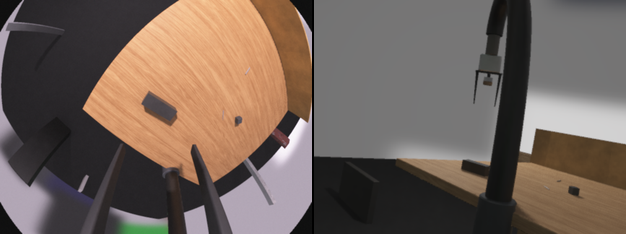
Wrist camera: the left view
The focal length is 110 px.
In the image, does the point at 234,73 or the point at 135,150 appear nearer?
the point at 234,73

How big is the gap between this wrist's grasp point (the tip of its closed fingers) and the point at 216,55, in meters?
0.350

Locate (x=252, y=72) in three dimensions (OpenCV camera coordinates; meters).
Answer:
(0.393, -0.179, 0.300)

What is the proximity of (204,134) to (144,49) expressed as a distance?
37.9 cm

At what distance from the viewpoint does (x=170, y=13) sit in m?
0.230

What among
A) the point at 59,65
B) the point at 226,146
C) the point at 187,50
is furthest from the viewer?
the point at 59,65

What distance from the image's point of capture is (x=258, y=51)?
257mm

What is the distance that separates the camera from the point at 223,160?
505 mm

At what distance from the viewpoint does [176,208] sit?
0.307 metres

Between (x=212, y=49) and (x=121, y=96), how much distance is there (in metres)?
0.342

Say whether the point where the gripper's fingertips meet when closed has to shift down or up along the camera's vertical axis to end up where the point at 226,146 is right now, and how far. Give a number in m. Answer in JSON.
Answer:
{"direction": "down", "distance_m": 0.111}

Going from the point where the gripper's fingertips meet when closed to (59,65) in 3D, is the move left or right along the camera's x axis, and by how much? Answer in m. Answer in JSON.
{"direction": "left", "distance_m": 1.394}

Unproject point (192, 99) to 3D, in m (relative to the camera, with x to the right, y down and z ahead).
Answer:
(0.122, -0.060, 0.354)

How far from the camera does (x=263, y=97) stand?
344 millimetres

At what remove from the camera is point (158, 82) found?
0.329 metres

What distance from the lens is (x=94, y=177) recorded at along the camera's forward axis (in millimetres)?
2093

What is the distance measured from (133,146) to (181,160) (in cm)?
22.7

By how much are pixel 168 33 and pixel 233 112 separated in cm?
38.3

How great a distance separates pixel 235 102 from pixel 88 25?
65.34 inches

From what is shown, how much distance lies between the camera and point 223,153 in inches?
18.79

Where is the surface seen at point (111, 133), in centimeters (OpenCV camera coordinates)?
(-65.5, 24.7, 151.9)

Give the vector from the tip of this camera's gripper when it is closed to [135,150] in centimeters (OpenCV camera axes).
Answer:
(-32.1, 49.8, 154.4)

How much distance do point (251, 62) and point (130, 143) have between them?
1.963ft

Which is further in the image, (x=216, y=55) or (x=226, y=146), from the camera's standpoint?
(x=226, y=146)

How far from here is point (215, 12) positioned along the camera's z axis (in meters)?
0.211

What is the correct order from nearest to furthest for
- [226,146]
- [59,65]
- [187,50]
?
[187,50], [226,146], [59,65]

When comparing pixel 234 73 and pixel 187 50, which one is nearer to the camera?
pixel 187 50
